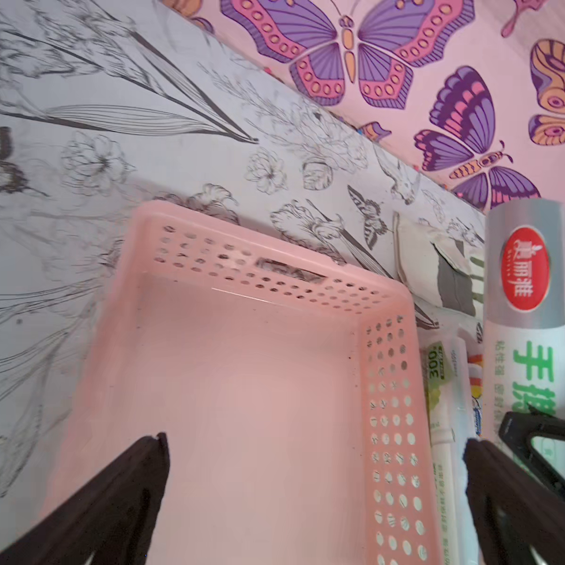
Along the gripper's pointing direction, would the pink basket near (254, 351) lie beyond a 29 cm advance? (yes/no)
No.
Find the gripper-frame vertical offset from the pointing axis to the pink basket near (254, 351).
Down 10.3 cm.
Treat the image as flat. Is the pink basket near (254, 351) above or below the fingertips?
Above.
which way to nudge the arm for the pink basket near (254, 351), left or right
Left.
